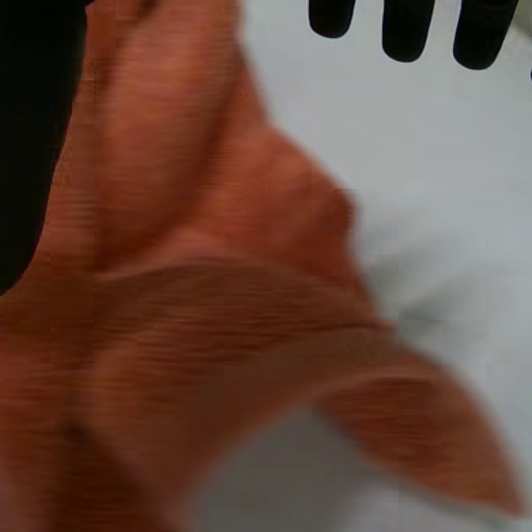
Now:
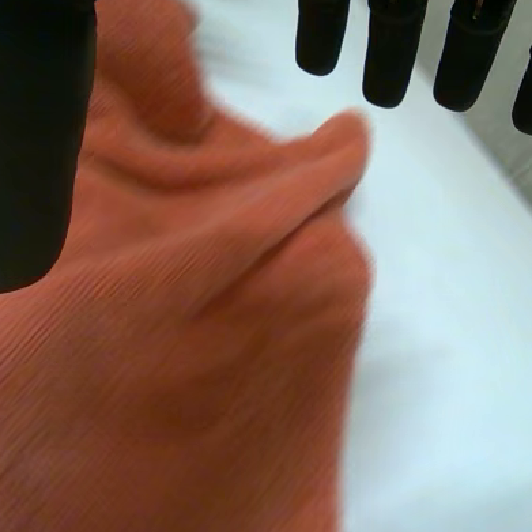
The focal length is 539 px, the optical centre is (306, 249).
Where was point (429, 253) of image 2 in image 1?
[464, 104]
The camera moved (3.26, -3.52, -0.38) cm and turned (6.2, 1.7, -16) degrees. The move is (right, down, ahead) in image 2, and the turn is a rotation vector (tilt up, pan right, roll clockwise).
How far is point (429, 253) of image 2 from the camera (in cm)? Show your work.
Match in image 1: (464, 104)
Lens distortion: small
Corrected for the turn = (464, 104) rotated by (-6.2, -1.7, 16) degrees = (469, 210)
Disparity in y = 210 - 253 = -43 px
Pixels from centre = 210 - 249 = -39 px
Depth = (focal length · move down - pixels from centre · move ahead) / disparity = (539 · (-3.52) - (-39) · (-0.38)) / (-43) = (-1897.28 - 14.82) / (-43) = -1912.1 / (-43) = 44.5 cm
